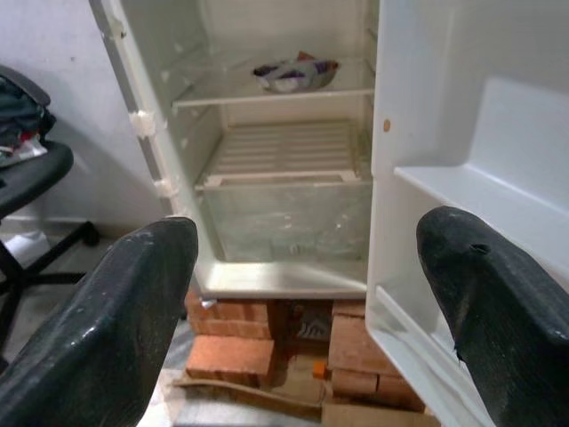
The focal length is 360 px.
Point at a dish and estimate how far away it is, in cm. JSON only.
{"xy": [294, 72], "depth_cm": 62.7}
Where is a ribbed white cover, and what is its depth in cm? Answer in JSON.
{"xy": [285, 152], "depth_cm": 79.7}
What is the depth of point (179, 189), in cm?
67.9
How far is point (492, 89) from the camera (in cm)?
37.0
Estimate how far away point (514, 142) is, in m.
0.361
